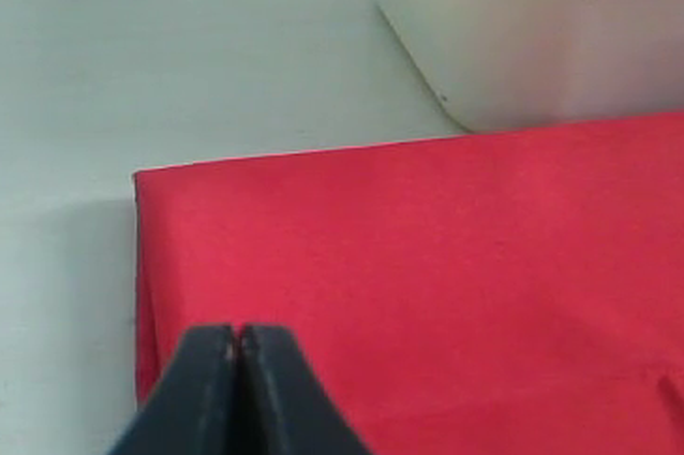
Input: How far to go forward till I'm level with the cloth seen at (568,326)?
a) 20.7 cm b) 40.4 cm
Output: a
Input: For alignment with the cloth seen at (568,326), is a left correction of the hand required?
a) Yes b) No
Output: b
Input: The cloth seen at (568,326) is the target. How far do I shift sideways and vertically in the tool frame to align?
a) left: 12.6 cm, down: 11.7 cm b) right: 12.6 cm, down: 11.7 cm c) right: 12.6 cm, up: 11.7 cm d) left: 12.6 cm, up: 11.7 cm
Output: b
